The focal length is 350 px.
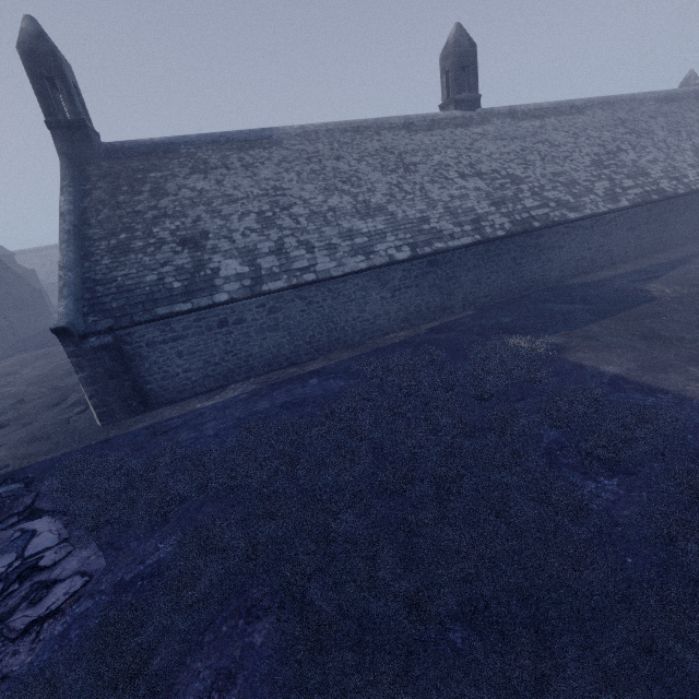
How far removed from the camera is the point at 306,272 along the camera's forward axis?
40.6 ft

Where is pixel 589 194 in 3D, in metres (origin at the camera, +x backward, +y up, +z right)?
(-17.08, 7.55, 11.71)

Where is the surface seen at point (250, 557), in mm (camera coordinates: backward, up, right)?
(-5355, -3188, -1515)

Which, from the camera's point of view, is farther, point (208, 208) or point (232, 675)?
point (208, 208)

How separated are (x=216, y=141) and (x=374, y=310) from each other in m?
10.4

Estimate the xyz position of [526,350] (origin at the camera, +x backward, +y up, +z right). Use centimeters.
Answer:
(-997, -2, 506)

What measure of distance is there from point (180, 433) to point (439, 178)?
15.0m

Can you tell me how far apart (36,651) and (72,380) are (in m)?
14.0

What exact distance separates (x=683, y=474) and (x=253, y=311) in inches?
438

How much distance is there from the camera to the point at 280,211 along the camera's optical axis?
13664 millimetres

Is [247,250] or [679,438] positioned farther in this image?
[247,250]

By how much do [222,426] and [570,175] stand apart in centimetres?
2019

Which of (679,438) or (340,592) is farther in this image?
(679,438)

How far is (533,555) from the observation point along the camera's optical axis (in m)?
4.41

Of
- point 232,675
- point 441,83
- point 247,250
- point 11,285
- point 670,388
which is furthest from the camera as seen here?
point 11,285

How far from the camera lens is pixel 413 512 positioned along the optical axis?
556 centimetres

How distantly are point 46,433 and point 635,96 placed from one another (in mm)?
37154

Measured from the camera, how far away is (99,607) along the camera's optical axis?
5176mm

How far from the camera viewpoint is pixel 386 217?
46.9 ft

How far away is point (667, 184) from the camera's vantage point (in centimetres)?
1850

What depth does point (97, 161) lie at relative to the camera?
44.7 ft

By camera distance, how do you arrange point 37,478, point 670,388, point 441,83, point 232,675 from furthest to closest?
point 441,83 > point 37,478 > point 670,388 > point 232,675

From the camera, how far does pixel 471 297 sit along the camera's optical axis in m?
15.2
